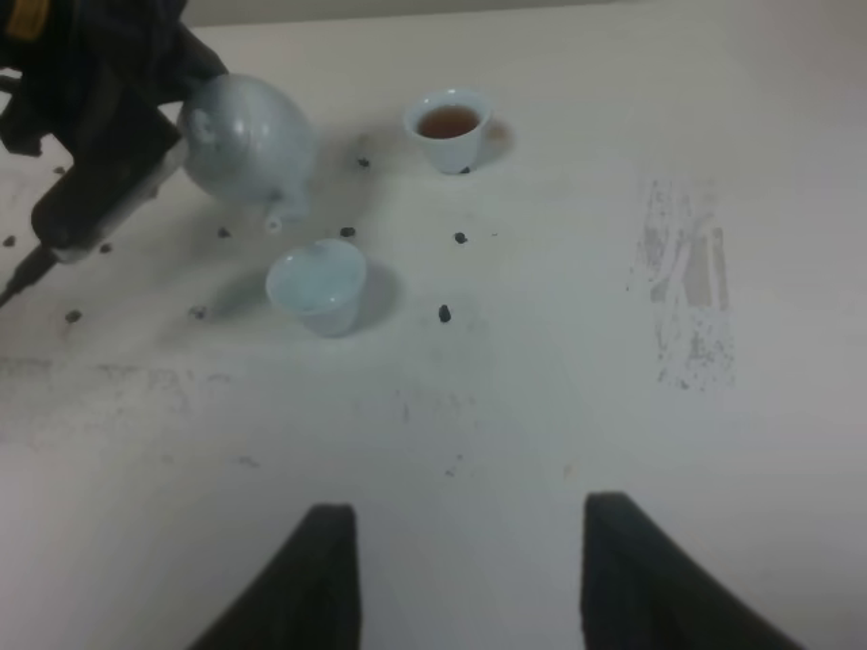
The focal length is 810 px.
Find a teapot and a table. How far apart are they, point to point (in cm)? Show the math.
Teapot: pixel (251, 134), depth ~ 40.7 cm
Table: pixel (542, 379), depth ~ 44.7 cm
Gap in the image plane ~ 19.5 cm
Depth gap = 44.7 - 40.7 = 4.0 cm
Total distance = sqrt(gap in the image plane**2 + depth gap**2) = sqrt(19.5**2 + 4.0**2) = 19.9 cm
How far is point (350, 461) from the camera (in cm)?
43.1
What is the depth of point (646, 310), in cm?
46.8
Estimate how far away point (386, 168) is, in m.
0.59
